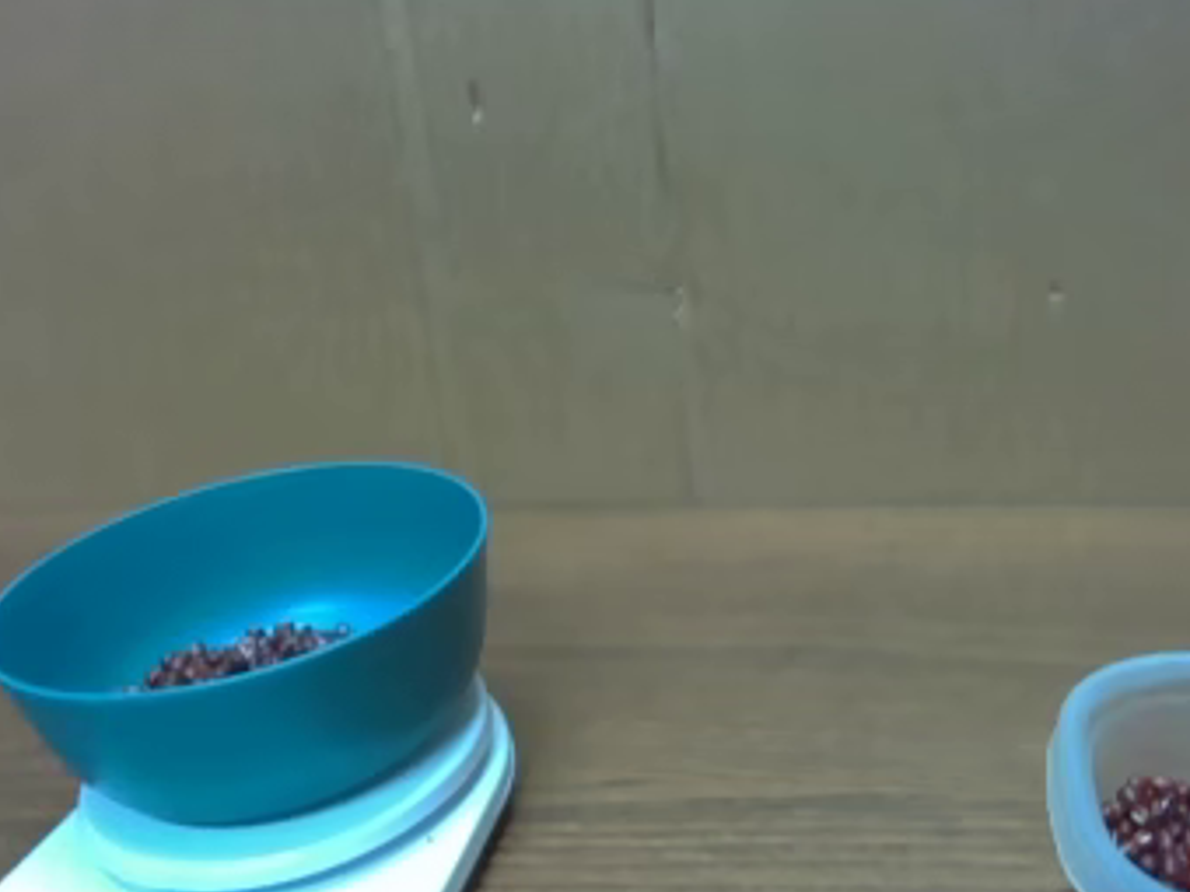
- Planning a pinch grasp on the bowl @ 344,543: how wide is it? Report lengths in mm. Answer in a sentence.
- It's about 140 mm across.
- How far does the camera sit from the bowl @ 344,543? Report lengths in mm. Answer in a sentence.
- The camera is 460 mm from the bowl @ 344,543.
